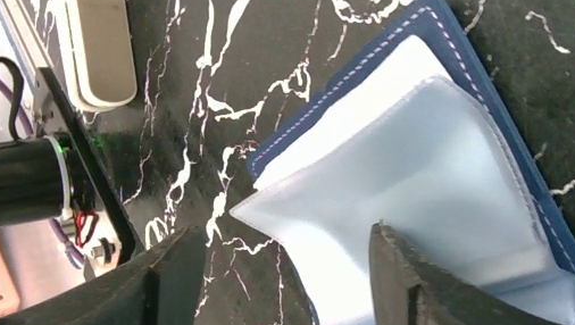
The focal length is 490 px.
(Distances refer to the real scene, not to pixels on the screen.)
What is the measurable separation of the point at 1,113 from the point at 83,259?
244mm

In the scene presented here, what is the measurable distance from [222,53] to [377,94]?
0.307ft

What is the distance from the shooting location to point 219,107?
0.221m

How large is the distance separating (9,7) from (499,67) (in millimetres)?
508

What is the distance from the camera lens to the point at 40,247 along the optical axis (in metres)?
0.531

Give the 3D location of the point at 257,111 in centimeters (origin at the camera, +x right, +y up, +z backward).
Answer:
(-1.2, 2.0, -20.0)

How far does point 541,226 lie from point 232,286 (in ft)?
0.507

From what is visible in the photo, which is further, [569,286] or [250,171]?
[250,171]

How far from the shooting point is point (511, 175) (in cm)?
11.4

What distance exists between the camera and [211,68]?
0.222m

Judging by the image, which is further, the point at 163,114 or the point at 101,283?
the point at 163,114

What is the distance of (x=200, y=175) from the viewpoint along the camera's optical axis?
0.793 feet

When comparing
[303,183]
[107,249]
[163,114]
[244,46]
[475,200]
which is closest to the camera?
[475,200]

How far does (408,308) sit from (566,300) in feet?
0.136

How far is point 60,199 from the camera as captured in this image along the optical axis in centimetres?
36.3

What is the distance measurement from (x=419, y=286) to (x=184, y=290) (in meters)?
0.061

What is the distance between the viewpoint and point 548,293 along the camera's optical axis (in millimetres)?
108

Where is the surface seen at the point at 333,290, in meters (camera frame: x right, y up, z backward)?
(0.015, -0.043, -0.162)

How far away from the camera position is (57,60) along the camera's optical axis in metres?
0.398

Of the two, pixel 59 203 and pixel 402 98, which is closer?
pixel 402 98

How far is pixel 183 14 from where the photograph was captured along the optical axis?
0.234 m

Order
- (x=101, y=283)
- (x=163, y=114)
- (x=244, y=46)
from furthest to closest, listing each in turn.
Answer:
(x=163, y=114) > (x=244, y=46) > (x=101, y=283)

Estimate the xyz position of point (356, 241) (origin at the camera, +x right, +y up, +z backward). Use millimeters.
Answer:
(21, -24, -148)
